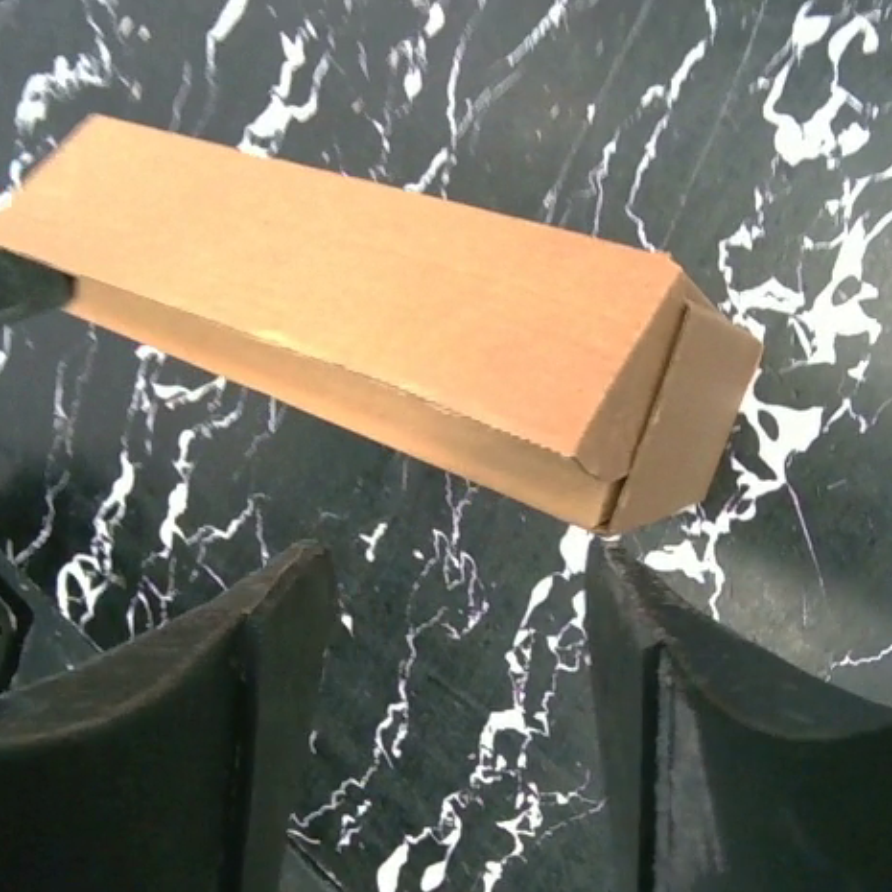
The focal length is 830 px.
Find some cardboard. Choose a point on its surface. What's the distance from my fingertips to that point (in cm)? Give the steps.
Where the fingertips would meet: pixel (452, 560), depth: about 14.9 cm
Cardboard: pixel (515, 346), depth: about 16.0 cm
Ahead = object depth - fingertip depth = 16.0 - 14.9 = 1.1 cm
Right of the fingertips: about 1.1 cm
Down from the fingertips: about -4.0 cm
Distance = sqrt(ahead^2 + right^2 + down^2) = sqrt(1.1^2 + 1.1^2 + (-4.0)^2) = 4.3 cm
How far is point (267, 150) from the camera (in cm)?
32.1
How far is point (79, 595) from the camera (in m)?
0.39
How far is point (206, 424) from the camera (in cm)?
34.5
